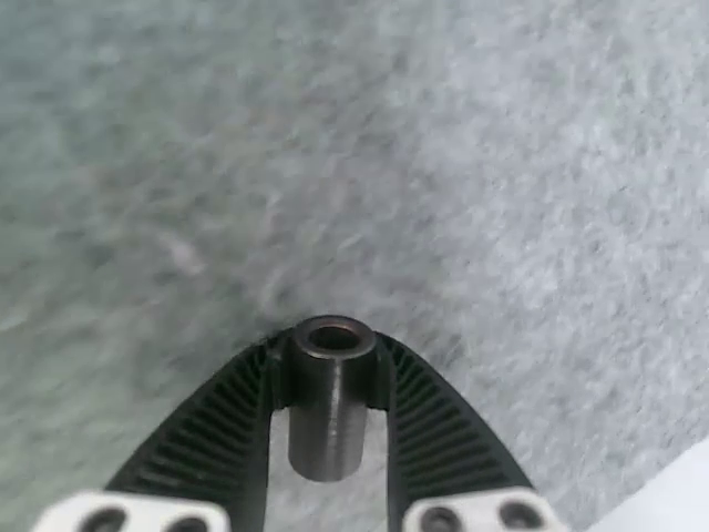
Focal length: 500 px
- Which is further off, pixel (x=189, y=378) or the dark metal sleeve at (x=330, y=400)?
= pixel (x=189, y=378)
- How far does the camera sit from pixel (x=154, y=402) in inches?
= 5.4
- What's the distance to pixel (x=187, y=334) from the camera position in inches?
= 5.4
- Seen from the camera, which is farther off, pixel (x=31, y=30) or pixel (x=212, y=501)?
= pixel (x=31, y=30)
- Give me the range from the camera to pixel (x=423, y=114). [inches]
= 6.1
